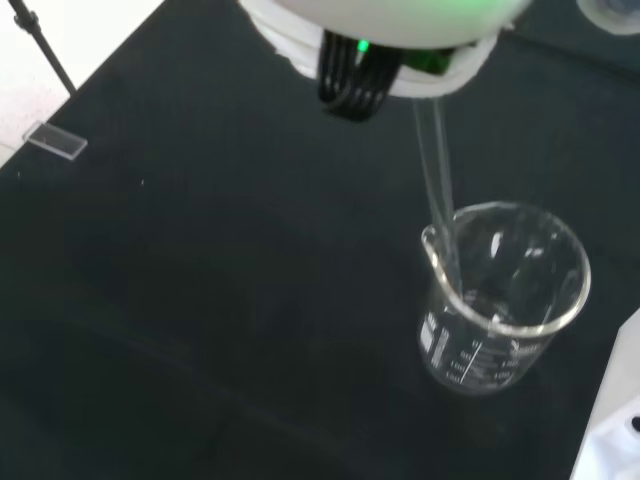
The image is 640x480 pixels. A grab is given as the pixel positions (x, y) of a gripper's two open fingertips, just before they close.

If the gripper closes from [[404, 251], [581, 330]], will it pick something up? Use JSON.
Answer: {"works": true}

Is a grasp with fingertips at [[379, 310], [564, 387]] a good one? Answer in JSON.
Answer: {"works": false, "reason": "slips"}

